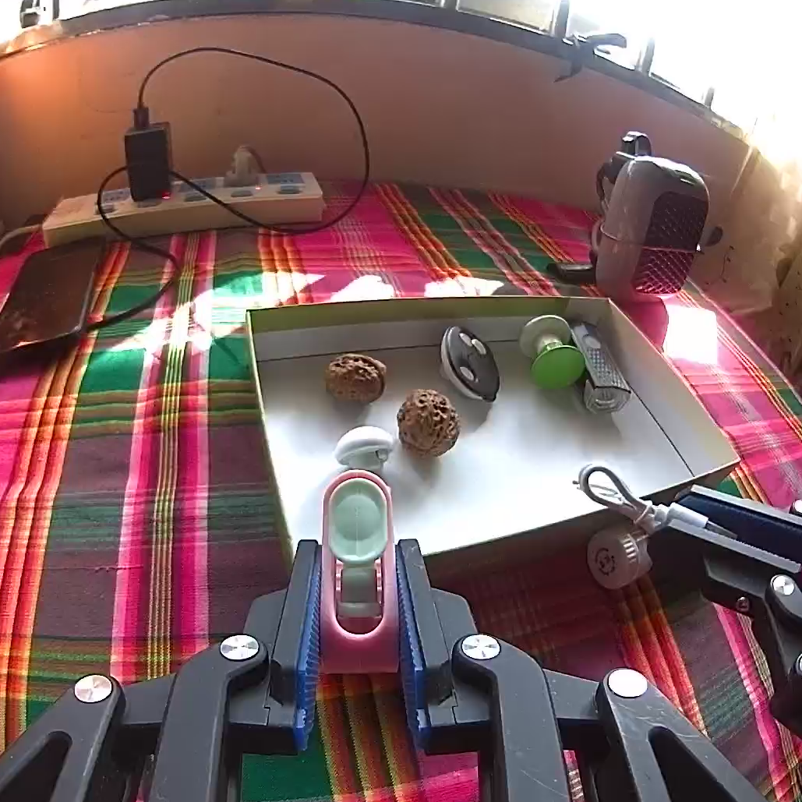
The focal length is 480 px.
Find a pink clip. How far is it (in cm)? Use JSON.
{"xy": [362, 643], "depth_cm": 9.8}
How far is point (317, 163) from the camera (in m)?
0.466
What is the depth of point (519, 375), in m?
0.274
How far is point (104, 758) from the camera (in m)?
0.052
